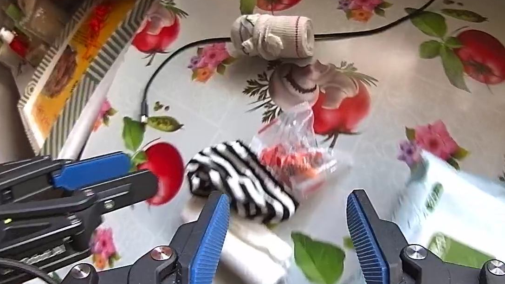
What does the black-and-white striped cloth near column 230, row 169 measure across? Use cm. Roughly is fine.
4 cm
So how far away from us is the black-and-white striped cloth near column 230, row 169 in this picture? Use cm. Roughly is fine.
21 cm
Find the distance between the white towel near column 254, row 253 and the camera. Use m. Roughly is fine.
0.20 m
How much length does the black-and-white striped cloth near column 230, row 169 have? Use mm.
88 mm
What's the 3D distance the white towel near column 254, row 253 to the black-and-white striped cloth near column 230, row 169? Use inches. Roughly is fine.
3 in
